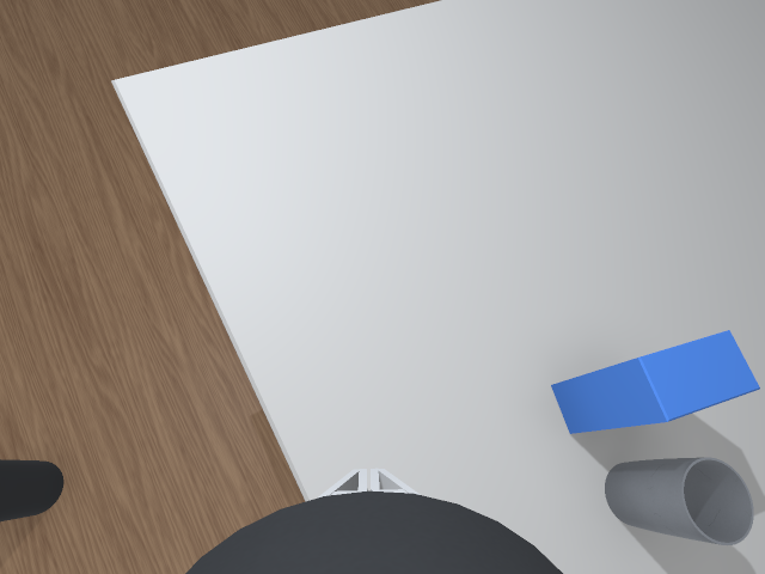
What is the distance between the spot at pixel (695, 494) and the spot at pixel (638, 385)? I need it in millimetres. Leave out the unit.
85
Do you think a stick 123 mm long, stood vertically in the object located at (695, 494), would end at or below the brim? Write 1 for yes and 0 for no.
0
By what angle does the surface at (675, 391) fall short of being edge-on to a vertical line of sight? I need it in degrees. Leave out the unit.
90
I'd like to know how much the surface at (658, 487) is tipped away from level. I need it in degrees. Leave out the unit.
89
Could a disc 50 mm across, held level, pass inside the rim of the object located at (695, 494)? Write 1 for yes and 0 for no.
0
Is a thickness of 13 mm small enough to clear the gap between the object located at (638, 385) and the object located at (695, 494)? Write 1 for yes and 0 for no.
1
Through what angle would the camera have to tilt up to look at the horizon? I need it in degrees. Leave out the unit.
67
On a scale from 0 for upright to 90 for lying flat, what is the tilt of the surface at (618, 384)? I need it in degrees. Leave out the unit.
0
